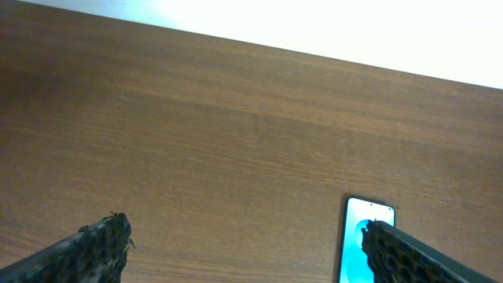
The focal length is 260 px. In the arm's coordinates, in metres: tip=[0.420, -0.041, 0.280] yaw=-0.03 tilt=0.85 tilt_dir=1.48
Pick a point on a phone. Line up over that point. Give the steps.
Phone: at (364, 209)
Where the gripper would land: (235, 244)
Offset right in the image ≈ 0.193 m
Offset up in the image ≈ 0.051 m
Image right, in the arm's axes = (cos(yaw), sin(yaw)) = (cos(-0.03), sin(-0.03)) = (1.000, -0.030)
Image up, in the arm's axes = (-sin(yaw), cos(yaw)) = (0.030, 1.000)
Move = offset right * image right + offset up * image up = 0.193 * (1.000, -0.030) + 0.051 * (0.030, 1.000) = (0.195, 0.045) m
Target = tip + move = (0.420, -0.041) + (0.195, 0.045) = (0.615, 0.004) m
Distance to move = sqrt(0.195^2 + 0.045^2) = 0.200 m
Lined up before the move (within 0.02 m)? 0.200 >= 0.02, so no
